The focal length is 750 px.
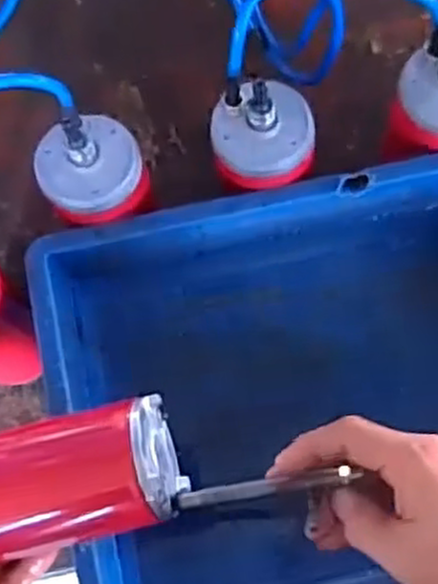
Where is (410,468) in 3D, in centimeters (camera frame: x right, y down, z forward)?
(9.9, 9.1, 37.6)

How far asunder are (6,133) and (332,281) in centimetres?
35.9

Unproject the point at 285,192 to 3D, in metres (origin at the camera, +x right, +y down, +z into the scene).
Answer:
(0.051, -0.075, 0.571)

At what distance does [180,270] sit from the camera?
63.2cm

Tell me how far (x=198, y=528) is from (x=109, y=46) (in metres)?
0.482

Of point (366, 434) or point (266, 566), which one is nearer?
point (366, 434)

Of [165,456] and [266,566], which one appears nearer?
[165,456]

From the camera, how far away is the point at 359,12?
76.1cm

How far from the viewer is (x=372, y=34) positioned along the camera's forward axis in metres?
0.758

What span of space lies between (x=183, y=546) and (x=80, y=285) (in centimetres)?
22.6

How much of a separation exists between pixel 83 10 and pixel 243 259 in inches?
13.49

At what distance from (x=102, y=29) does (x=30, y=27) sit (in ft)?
0.237

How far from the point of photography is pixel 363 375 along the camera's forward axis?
0.630 metres

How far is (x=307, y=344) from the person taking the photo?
64.0 cm

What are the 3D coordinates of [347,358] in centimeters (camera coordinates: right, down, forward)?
(11.0, 5.7, 63.3)

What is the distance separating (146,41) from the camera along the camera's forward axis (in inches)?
30.95

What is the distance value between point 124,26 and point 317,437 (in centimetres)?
53.9

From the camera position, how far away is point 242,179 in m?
0.573

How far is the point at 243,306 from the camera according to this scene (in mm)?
640

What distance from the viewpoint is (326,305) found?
0.635 m

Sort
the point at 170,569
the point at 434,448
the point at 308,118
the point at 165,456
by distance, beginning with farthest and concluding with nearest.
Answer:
the point at 170,569, the point at 308,118, the point at 165,456, the point at 434,448

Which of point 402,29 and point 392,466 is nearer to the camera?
point 392,466

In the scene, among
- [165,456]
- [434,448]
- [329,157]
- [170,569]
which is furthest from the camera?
[329,157]
